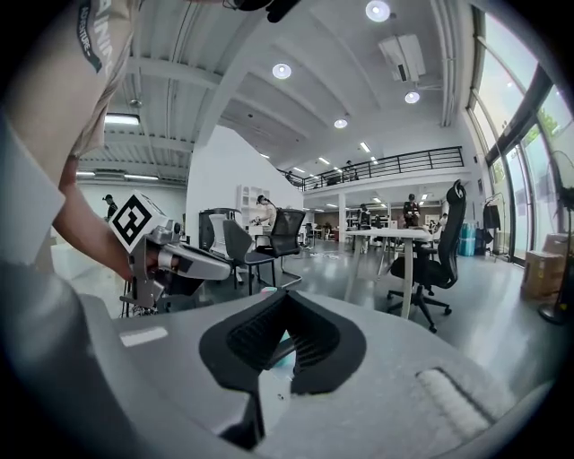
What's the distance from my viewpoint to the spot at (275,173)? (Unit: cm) 444.3 cm.
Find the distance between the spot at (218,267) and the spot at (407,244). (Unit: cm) 94.3 cm.
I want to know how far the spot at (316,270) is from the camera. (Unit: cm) 226.5 cm.
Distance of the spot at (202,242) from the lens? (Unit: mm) 2191 mm.
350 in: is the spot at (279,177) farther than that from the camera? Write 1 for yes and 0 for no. 0
